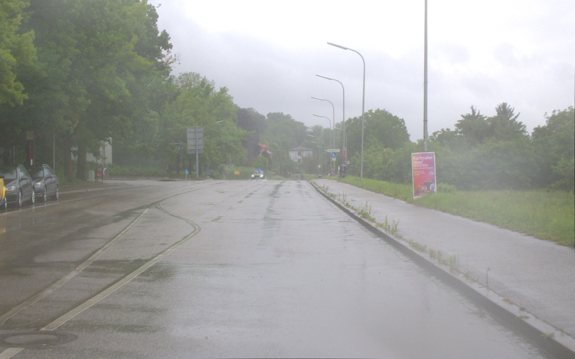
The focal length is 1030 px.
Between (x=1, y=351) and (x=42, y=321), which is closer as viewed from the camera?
(x=1, y=351)

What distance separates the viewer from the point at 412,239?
61.1ft

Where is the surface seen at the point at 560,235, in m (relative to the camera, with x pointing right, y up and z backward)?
(4.60, -0.99, -17.21)

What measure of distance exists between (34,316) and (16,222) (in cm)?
1515

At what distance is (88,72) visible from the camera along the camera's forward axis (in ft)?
157

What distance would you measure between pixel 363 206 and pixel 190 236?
1210cm

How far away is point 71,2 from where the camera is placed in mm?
45121

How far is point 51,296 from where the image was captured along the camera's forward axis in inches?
447

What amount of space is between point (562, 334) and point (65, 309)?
4.99 metres

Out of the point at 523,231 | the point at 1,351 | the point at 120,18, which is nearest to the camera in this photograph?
the point at 1,351

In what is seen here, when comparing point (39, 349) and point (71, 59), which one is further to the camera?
point (71, 59)

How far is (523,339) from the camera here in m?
9.22

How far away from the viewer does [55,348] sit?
8240mm

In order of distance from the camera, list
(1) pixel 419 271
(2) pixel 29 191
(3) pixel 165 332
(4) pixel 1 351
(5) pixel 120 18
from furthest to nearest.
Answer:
(5) pixel 120 18, (2) pixel 29 191, (1) pixel 419 271, (3) pixel 165 332, (4) pixel 1 351

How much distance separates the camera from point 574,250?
50.2ft

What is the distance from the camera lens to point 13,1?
38773 millimetres

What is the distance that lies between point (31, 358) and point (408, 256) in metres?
9.55

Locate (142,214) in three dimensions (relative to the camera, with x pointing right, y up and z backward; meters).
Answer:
(-3.97, -1.05, -28.41)

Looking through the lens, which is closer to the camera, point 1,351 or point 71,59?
point 1,351

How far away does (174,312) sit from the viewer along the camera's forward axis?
10.5 metres

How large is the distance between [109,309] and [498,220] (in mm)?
13217

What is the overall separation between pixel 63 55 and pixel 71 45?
3002mm

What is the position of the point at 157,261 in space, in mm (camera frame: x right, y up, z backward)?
(-1926, -1275, -15375)
